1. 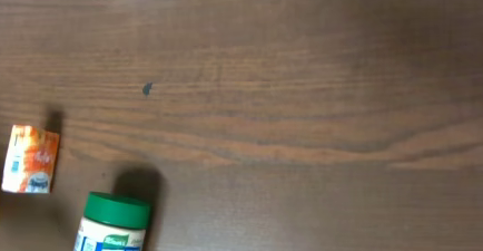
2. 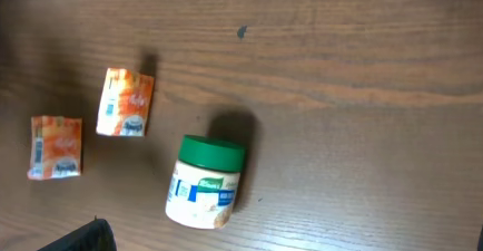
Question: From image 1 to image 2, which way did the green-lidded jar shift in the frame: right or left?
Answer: right

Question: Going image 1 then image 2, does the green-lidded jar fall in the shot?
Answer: no

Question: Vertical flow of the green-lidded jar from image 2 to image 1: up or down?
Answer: down

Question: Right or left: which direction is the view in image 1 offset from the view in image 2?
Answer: right

